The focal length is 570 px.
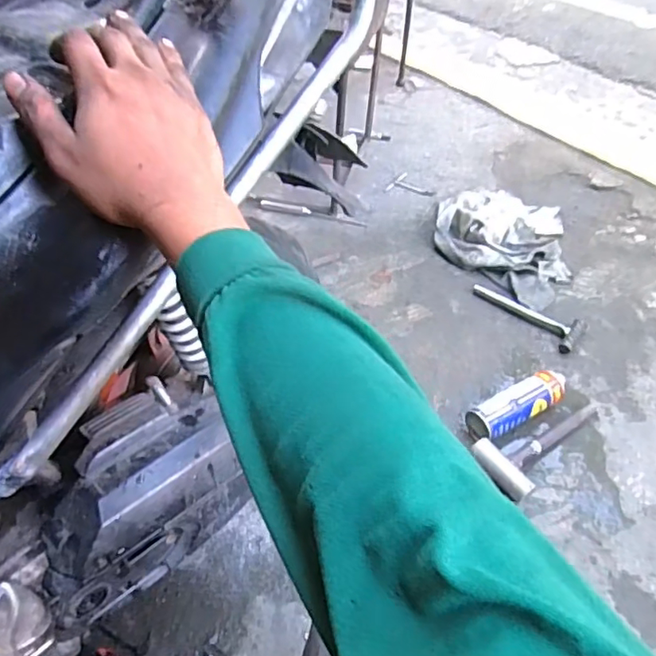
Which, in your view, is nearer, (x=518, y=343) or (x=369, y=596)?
(x=369, y=596)

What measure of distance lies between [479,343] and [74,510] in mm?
929

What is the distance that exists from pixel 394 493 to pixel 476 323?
111.1 centimetres

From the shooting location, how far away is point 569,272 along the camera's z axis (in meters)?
1.410

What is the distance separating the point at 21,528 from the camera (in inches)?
21.97

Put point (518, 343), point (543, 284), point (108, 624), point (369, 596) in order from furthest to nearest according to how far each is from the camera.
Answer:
point (543, 284)
point (518, 343)
point (108, 624)
point (369, 596)

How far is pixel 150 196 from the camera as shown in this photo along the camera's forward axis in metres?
0.324

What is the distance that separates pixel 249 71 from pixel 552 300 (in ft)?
3.500

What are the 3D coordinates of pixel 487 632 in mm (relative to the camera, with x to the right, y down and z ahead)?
(57, 109, 203)

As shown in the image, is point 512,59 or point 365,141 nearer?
point 365,141

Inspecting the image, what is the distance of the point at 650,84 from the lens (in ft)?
7.240

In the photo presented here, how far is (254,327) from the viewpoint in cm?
27.9

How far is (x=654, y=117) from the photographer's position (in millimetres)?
2078

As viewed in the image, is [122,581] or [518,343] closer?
[122,581]

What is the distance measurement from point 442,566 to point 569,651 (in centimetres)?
4.7

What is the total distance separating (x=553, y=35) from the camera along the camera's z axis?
2497 mm

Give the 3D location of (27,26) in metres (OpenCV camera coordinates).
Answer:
(-0.240, -0.240, 0.452)

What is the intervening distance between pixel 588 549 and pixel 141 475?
746 mm

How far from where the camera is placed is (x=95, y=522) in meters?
0.545

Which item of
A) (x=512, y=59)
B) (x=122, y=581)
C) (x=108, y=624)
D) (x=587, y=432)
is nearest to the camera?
(x=122, y=581)

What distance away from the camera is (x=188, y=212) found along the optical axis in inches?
12.62

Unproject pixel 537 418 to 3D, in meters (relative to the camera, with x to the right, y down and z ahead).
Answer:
(0.393, 0.172, 1.091)

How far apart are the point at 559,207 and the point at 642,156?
55.9cm
